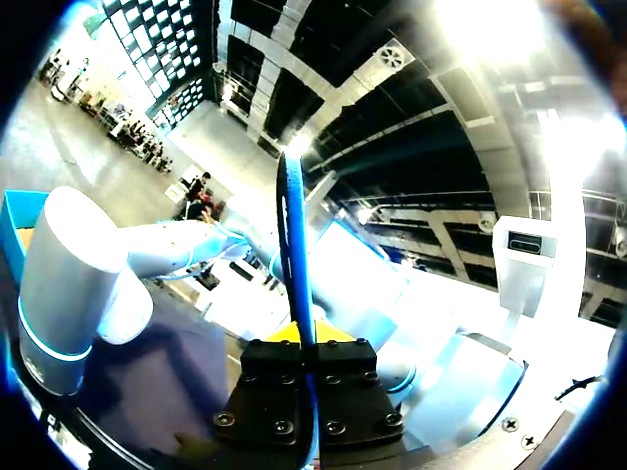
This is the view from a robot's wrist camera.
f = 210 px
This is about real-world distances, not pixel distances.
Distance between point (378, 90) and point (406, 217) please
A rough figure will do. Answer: roughly 4.3 m
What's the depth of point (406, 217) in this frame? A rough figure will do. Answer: roughly 6.6 m
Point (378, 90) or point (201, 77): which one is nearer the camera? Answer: point (378, 90)
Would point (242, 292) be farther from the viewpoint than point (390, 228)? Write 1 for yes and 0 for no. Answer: 0
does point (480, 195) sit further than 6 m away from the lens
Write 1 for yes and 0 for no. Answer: 0
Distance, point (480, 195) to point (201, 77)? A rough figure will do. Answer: roughly 10.6 m
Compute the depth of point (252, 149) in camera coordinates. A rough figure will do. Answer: roughly 7.7 m
